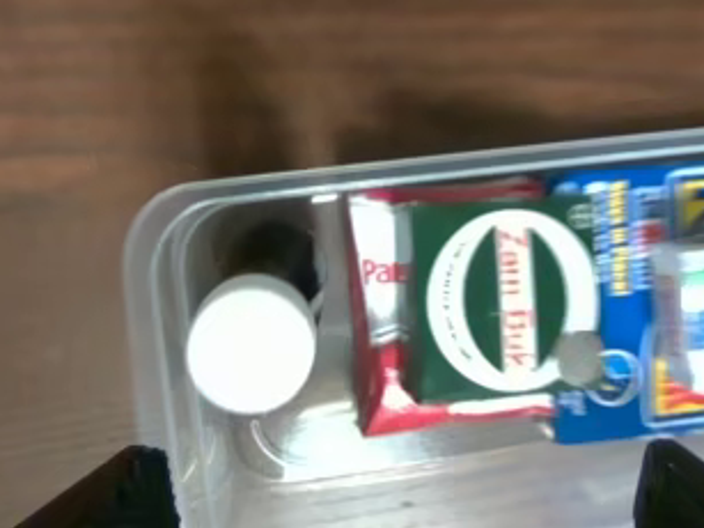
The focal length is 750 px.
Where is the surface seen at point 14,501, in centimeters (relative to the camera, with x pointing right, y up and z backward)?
(-12.6, -8.9, -29.0)

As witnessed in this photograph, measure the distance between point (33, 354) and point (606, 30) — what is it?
255 mm

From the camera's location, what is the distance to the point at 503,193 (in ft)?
0.768

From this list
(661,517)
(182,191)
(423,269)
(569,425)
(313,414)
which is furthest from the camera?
(313,414)

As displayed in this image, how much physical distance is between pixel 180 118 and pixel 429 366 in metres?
0.133

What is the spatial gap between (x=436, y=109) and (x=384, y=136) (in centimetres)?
2.3

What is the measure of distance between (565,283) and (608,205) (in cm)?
4.9

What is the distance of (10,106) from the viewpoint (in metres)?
0.274

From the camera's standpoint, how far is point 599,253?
0.872ft

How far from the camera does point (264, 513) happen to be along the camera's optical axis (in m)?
0.299

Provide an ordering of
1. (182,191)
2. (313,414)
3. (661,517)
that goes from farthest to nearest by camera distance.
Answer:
(313,414), (182,191), (661,517)

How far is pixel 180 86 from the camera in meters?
0.278

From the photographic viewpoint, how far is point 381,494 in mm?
303

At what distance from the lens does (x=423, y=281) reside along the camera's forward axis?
225 mm

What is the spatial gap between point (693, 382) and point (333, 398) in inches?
5.19

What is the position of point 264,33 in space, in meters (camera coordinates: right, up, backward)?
(-0.033, 0.087, -0.279)

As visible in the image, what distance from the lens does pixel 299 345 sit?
17.5 cm

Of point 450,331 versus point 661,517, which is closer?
point 661,517

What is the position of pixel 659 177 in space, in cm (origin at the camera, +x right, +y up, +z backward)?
(11.3, 3.1, -26.6)

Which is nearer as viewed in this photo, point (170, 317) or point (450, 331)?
point (170, 317)

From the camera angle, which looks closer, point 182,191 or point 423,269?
point 182,191

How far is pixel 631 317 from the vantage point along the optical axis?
271mm
